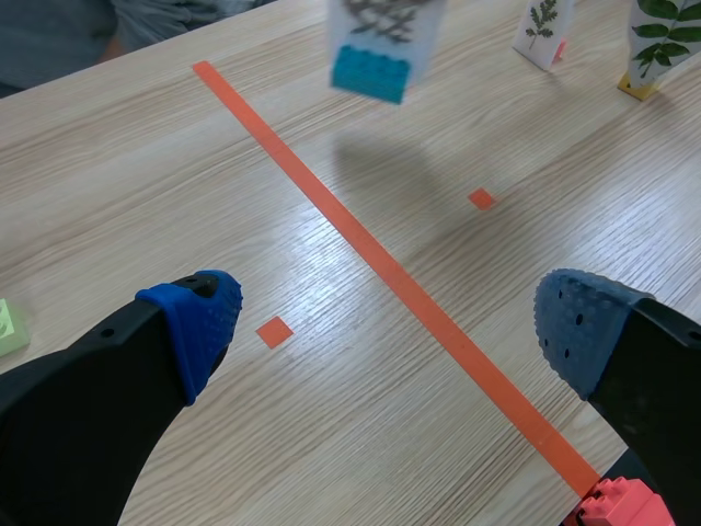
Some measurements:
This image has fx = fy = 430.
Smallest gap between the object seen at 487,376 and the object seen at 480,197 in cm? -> 9.8 centimetres
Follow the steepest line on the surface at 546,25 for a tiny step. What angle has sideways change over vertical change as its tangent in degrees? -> 1°
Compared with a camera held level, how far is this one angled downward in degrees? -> 58°
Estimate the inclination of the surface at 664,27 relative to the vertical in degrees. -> 0°
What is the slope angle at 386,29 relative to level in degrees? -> 90°
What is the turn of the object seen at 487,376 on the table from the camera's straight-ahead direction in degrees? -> 38°
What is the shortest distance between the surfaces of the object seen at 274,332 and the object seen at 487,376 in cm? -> 8.3 centimetres
